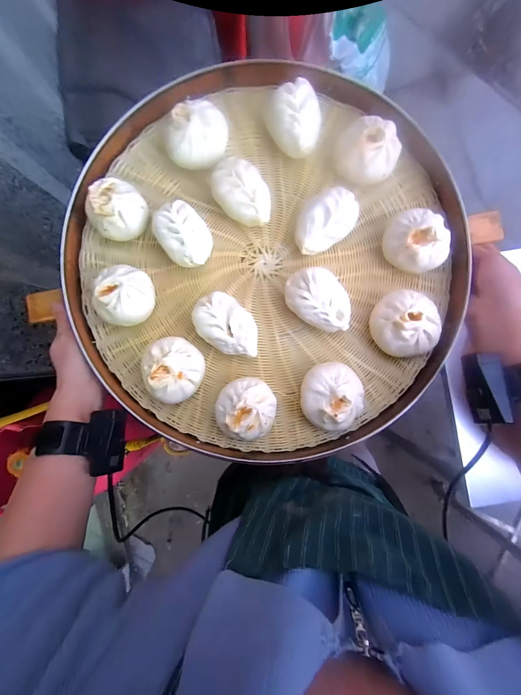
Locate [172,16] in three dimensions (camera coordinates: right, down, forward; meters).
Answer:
(-0.217, -0.814, 0.703)

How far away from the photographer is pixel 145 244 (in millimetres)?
380

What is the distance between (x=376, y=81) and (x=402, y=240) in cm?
121.8

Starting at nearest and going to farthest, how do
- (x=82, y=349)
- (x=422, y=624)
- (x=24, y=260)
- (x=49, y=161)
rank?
(x=422, y=624), (x=82, y=349), (x=24, y=260), (x=49, y=161)

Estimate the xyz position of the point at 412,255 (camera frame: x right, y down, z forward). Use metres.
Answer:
(0.178, -0.108, 0.336)

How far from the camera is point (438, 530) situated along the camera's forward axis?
3.755 feet

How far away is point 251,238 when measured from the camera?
37.6 cm

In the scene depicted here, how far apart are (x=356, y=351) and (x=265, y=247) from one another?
0.180 metres

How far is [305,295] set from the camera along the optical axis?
0.327 meters

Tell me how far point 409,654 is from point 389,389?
0.843 ft

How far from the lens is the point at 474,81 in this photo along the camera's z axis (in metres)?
1.395

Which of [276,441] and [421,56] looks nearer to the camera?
[276,441]

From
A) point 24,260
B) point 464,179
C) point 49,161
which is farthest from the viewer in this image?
point 464,179

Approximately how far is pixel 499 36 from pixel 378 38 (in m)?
0.803

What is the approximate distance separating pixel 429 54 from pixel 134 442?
6.869 ft

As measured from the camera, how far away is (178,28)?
0.703 meters

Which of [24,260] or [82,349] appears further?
[24,260]

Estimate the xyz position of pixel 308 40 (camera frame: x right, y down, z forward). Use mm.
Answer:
(172, -1102, 1025)

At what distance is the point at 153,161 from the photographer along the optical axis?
0.385 metres

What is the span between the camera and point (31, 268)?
573 mm

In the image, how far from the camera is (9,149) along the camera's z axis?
0.544m

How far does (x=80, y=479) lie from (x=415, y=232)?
470mm

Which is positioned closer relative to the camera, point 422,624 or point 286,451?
point 422,624
